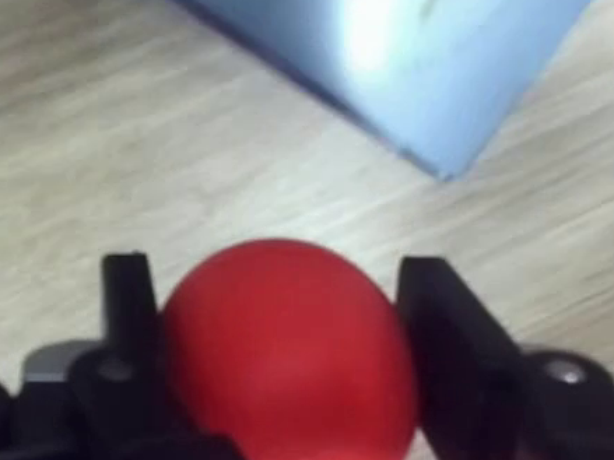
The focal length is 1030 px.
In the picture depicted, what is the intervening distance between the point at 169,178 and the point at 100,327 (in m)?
0.042

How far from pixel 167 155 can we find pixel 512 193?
0.092 metres

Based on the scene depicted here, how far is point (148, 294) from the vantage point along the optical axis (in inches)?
5.87

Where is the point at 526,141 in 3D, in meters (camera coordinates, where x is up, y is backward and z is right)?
(0.023, -0.276, 0.054)

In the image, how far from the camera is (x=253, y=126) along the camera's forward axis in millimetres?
249

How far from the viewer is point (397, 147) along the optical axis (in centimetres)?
17.9

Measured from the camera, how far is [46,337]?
0.248 m

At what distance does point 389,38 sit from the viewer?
16.8 cm

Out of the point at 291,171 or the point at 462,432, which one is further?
the point at 291,171

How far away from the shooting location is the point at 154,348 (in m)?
0.132

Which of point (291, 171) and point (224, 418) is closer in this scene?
point (224, 418)

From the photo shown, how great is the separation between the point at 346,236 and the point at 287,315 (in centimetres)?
12.5

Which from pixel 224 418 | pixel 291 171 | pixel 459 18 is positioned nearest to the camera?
pixel 224 418

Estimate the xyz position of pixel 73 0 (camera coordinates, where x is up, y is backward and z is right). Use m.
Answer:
(0.052, -0.225, -0.052)

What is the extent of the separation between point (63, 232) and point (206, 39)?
0.187 feet

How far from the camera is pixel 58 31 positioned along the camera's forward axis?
226 millimetres

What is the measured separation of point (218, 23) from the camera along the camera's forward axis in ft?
0.526

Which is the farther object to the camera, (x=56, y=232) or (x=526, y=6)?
(x=56, y=232)

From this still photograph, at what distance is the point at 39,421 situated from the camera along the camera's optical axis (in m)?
0.120

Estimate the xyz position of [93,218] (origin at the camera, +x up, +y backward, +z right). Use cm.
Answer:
(0.3, -24.3, -5.1)

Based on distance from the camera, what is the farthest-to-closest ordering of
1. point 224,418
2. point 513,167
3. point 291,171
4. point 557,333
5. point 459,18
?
point 557,333 > point 513,167 > point 291,171 > point 459,18 > point 224,418

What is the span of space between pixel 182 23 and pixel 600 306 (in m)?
0.142

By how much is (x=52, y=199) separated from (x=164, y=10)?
5.2cm
